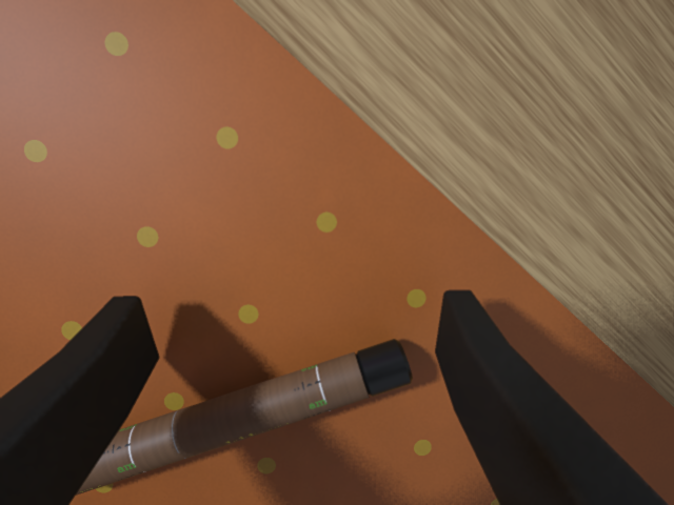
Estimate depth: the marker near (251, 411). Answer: 0.098 meters
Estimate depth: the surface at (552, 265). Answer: 0.110 meters
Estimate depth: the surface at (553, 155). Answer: 0.105 meters
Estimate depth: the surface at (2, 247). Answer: 0.098 meters
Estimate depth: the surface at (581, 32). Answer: 0.100 meters
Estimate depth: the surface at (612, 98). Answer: 0.103 meters
